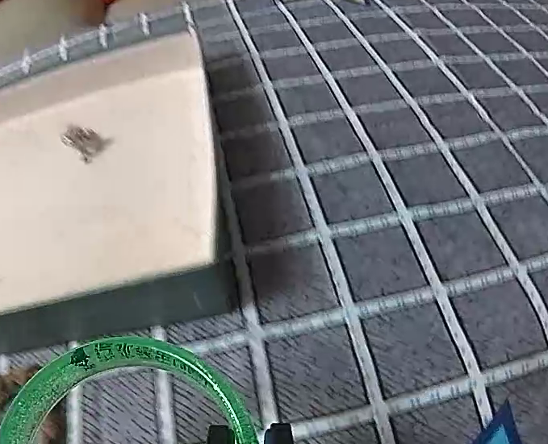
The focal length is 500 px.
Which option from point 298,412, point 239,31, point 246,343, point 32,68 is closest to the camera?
point 298,412

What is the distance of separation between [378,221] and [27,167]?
21.6cm

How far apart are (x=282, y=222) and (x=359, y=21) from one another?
8.71 inches

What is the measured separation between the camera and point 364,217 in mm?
230

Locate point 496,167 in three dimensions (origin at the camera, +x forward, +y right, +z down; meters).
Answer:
(0.245, 0.117, -0.033)

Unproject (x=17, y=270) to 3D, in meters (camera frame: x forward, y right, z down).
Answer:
(0.231, -0.131, 0.021)

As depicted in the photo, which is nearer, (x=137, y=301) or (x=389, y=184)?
(x=137, y=301)

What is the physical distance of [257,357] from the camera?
187mm

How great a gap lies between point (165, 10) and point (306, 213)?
30.3cm

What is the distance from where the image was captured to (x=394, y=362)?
179 mm

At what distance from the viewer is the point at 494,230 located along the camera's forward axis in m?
0.217

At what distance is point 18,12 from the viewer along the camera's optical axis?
27.71 inches

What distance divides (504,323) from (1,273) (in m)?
0.242

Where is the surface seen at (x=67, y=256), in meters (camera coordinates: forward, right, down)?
(0.232, -0.102, 0.015)

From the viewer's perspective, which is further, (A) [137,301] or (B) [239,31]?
(B) [239,31]

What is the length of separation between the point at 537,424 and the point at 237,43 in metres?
0.320

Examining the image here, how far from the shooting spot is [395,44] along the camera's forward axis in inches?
13.33

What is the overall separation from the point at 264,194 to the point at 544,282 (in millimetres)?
139

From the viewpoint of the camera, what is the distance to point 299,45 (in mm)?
349

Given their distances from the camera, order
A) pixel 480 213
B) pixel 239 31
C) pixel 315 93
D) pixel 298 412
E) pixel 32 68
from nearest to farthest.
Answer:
1. pixel 298 412
2. pixel 480 213
3. pixel 315 93
4. pixel 239 31
5. pixel 32 68

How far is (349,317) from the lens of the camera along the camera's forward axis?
0.639 feet

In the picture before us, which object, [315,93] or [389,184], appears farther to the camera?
[315,93]

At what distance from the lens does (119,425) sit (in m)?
0.173
